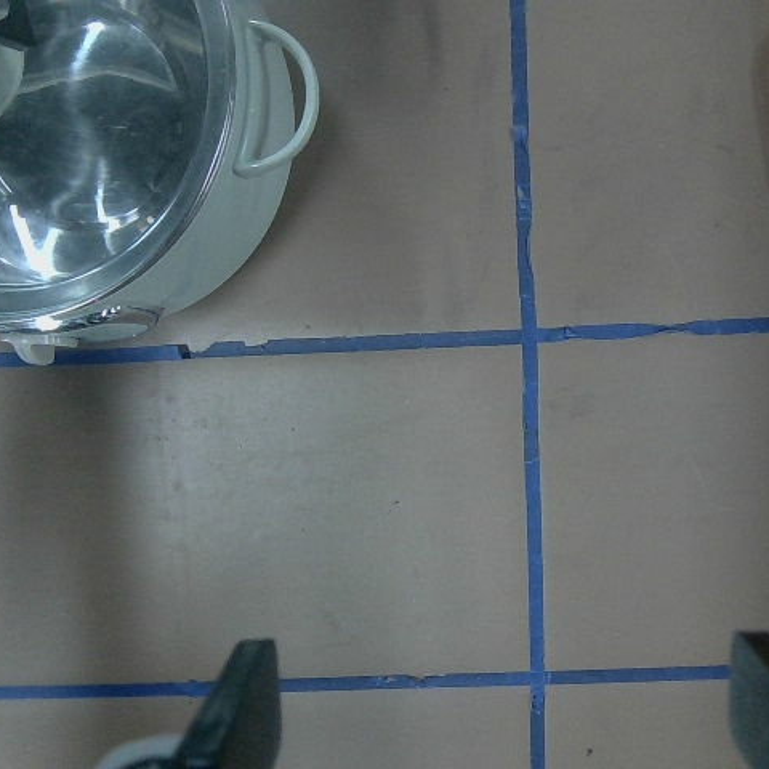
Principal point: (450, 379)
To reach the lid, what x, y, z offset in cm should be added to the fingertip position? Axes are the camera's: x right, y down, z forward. -22.1, -18.2, 25.9
